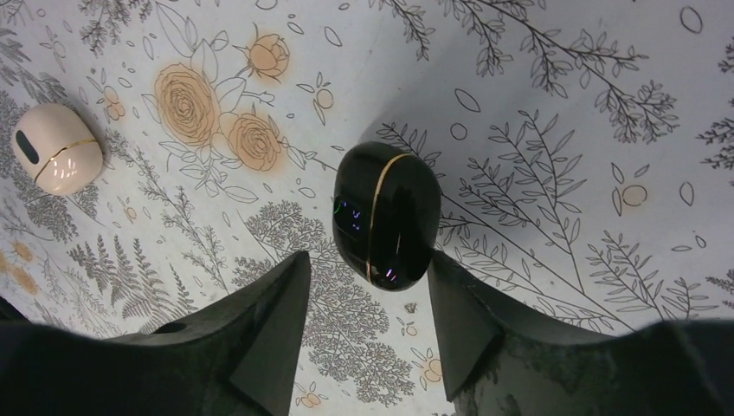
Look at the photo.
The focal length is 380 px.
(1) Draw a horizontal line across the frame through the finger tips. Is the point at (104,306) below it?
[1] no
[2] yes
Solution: [2] yes
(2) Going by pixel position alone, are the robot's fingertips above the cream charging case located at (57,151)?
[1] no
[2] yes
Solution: [1] no
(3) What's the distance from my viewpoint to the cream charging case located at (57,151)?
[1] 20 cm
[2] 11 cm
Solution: [1] 20 cm
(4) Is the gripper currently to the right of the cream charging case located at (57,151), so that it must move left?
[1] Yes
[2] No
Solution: [1] Yes
